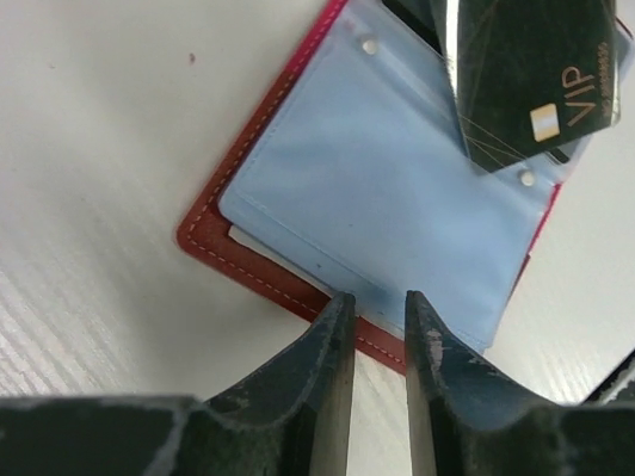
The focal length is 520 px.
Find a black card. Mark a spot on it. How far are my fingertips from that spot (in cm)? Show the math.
Where the fingertips would meet: at (378, 304), depth ≈ 14.9 cm
Black card: at (526, 36), depth ≈ 15.3 cm
Ahead = object depth − fingertip depth = 15.3 − 14.9 = 0.4 cm
Right of the fingertips ≈ 4.4 cm
Down from the fingertips ≈ -7.9 cm
Distance = √(ahead² + right² + down²) = √(0.4² + 4.4² + (-7.9)²) = 9.1 cm
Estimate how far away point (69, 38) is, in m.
0.13
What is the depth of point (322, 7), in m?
0.15
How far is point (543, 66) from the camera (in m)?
0.16
